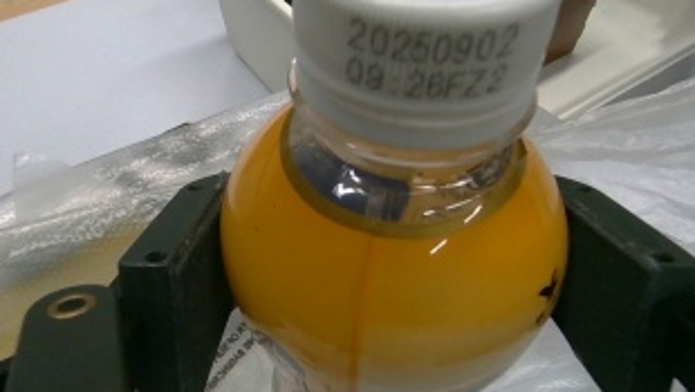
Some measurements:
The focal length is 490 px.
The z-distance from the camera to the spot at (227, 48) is 33cm.
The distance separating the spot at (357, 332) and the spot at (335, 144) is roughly 3cm.
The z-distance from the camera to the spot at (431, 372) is 7cm.
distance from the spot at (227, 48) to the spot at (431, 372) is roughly 30cm
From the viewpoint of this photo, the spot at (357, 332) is 7cm away.
